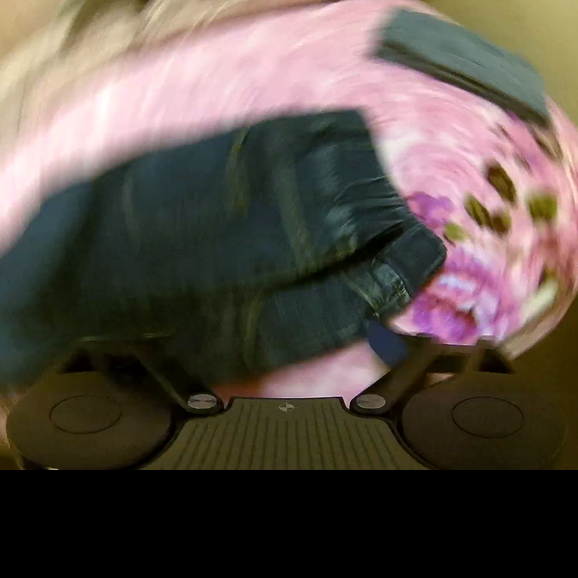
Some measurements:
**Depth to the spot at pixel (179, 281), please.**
22.5 centimetres

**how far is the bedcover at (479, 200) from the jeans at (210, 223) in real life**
26.4 centimetres

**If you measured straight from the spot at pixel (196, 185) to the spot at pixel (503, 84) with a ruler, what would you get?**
45.7 centimetres

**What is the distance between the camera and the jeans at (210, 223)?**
24.7 centimetres

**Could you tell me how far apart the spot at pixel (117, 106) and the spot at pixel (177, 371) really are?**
53.7 centimetres

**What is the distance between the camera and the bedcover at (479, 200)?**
24.5 centimetres

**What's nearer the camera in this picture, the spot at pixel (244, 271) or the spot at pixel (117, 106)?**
The spot at pixel (244, 271)

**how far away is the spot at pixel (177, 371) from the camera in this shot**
6.8 centimetres

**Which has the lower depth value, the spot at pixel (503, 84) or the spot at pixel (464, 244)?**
The spot at pixel (464, 244)

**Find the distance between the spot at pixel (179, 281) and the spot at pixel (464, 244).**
25.2 centimetres

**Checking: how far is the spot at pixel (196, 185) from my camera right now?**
26.6 centimetres

